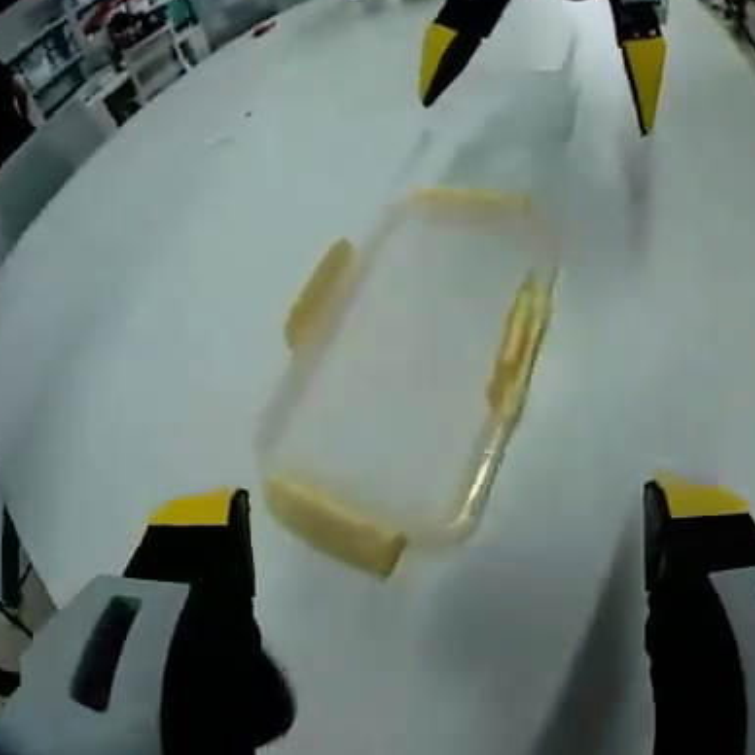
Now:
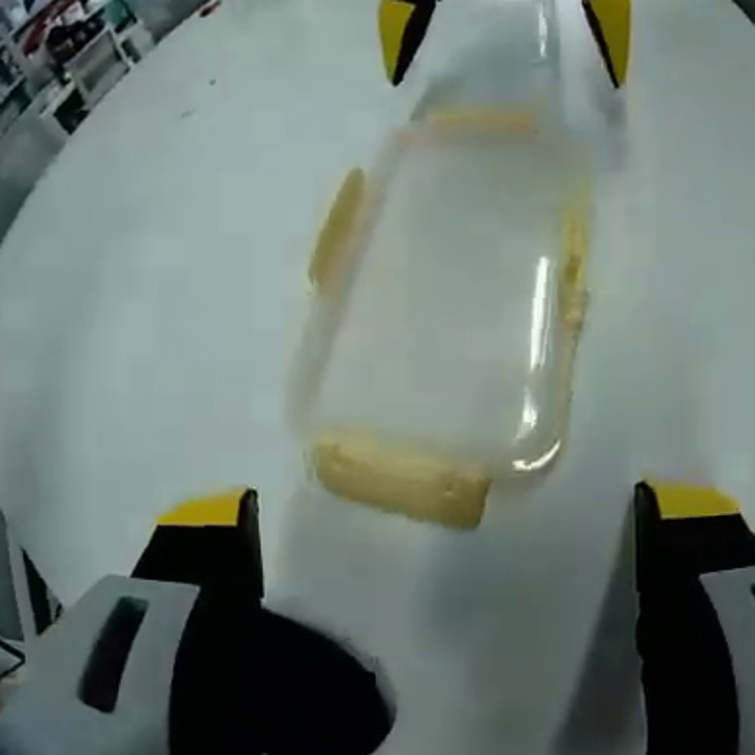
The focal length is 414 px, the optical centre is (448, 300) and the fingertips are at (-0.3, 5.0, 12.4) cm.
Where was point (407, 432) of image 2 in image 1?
[347, 484]
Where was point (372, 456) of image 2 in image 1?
[310, 501]
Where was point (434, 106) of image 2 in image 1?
[452, 170]
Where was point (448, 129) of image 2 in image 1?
[443, 207]
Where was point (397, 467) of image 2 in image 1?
[330, 514]
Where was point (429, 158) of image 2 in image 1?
[419, 233]
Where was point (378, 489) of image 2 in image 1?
[313, 529]
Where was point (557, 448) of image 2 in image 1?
[466, 521]
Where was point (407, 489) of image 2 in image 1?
[335, 533]
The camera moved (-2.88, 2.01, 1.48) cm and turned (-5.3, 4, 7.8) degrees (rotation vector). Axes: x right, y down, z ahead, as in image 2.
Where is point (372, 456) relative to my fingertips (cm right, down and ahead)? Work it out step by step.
In image 1: (310, 501)
Lens distortion: too large to triangulate
Depth by eye ≈ 14.0 cm
Right of the camera ≈ -2.7 cm
Down from the camera ≈ 5.6 cm
From the fingertips = (right, down, depth) − fingertips = (-2.7, 5.6, 14.0) − (-0.3, 5.0, 12.4) = (-2.4, 0.6, 1.6) cm
Between the fingers? no
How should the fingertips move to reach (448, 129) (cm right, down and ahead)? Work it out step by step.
In image 1: (443, 207)
Lens distortion: small
Without the rotation = (443, 207) rotated by (5.3, -4, -7.8) degrees = (398, 169)
Disparity in x = 398 − 448 = -50 px
Pixels from centre = 398 − 448 = -50 px
Depth = (focal length × move right − pixels from centre × move ahead) / disparity = (414 × (-2.88) − (-50) × 1.48) / (-50) = (-1192.32 − (-74)) / (-50) = -1118.32 / (-50) = 22.4 cm
Right of the camera ≈ 0.0 cm
Down from the camera ≈ -9.8 cm
From the fingertips = (right, down, depth) − fingertips = (0.0, -9.8, 22.4) − (-0.3, 5.0, 12.4) = (0.3, -14.8, 10.0) cm
Between the fingers? no
